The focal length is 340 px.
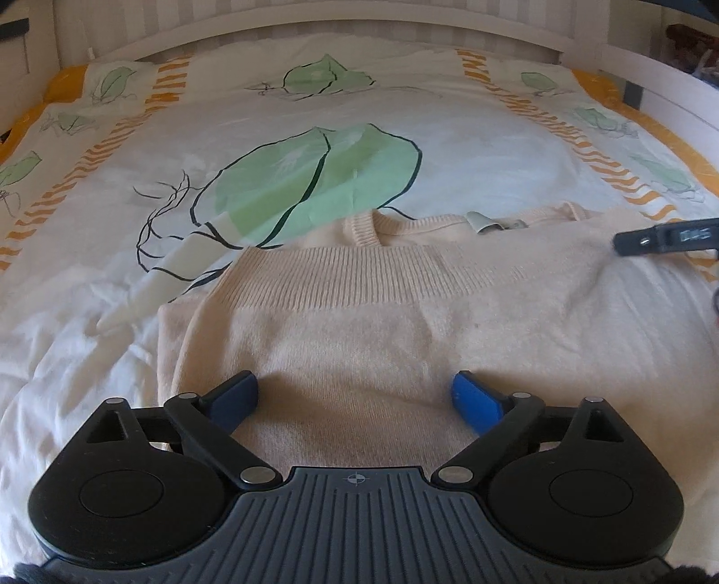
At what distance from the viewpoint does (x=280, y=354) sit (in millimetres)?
149

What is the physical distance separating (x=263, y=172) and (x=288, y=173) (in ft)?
0.128

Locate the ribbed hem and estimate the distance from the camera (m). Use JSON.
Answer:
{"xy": [342, 274], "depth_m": 0.192}

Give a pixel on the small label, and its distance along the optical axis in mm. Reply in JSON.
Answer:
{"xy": [488, 223], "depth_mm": 209}

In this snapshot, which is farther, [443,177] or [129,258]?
[443,177]

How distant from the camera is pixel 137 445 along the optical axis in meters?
0.062

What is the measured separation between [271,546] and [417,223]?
8.57 inches

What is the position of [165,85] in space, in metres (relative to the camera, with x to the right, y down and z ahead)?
(-0.482, -0.545, 0.618)

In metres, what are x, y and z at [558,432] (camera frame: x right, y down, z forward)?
(0.060, 0.039, 0.080)

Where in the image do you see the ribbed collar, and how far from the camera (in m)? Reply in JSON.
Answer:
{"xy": [360, 227], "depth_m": 0.217}

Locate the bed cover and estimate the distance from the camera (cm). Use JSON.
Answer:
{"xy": [315, 112], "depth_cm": 46.2}

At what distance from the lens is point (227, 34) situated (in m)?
0.684

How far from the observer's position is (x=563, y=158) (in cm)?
34.2

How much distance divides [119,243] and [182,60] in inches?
28.49

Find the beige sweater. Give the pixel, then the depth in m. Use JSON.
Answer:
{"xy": [360, 324], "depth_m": 0.165}

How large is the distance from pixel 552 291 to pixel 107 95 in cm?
106.7

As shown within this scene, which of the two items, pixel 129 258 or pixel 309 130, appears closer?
pixel 129 258

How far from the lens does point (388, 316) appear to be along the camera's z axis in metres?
0.167

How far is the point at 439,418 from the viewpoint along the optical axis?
125 mm

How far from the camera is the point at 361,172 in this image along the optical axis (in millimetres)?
288

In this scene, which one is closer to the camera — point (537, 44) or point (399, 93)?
point (399, 93)

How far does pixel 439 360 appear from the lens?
0.145 metres
